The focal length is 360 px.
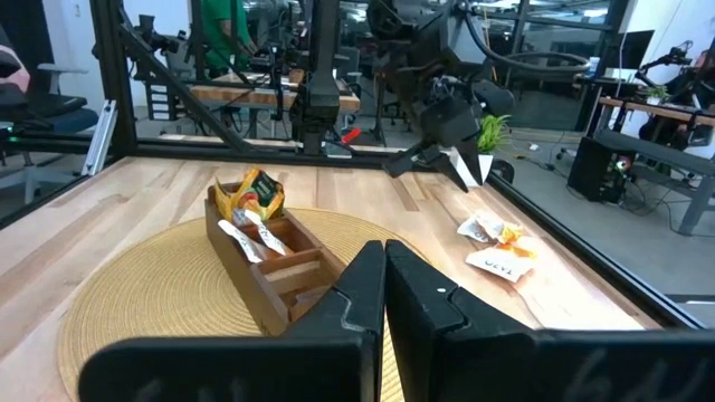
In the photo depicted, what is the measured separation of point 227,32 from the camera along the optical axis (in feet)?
7.75

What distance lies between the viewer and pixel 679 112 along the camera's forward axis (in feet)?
9.06

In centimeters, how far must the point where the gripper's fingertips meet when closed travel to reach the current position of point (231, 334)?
24.3

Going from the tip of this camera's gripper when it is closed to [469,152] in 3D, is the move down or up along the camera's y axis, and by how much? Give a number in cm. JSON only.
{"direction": "up", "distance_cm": 8.4}

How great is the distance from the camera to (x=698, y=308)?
5.960 ft

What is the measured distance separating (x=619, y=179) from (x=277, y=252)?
11.850 ft

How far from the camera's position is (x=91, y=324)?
29.7cm

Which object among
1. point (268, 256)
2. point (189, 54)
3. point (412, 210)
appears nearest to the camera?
point (268, 256)

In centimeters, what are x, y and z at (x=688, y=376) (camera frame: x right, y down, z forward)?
(3.2, 1.7, 3.5)

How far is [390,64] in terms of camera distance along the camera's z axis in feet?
1.52

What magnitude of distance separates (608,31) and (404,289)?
16.339ft

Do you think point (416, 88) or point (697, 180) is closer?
point (416, 88)

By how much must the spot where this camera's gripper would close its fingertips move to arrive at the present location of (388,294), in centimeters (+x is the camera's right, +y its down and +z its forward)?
(-0.3, 0.5, -1.7)

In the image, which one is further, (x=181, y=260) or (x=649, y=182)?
(x=649, y=182)

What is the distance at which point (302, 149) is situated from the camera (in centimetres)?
77.2

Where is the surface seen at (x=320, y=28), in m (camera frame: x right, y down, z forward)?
(-0.064, -0.300, 0.630)

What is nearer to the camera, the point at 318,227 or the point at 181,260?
the point at 181,260

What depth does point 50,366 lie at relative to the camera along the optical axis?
0.26 m

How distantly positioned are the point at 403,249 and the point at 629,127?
438.3 centimetres

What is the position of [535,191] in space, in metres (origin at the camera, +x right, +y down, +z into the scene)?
(1.671, -0.086, 3.382)

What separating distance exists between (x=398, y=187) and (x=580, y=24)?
14.765 ft

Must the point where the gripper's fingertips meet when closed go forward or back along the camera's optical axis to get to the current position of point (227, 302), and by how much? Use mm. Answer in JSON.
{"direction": "forward", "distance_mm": 230}

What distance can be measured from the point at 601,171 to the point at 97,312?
11.982 feet

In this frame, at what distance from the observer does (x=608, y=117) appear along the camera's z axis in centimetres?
352.6

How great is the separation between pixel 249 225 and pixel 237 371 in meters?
0.35

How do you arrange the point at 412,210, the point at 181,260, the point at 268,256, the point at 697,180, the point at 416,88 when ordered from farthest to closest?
the point at 697,180
the point at 412,210
the point at 416,88
the point at 181,260
the point at 268,256

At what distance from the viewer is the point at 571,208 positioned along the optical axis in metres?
3.07
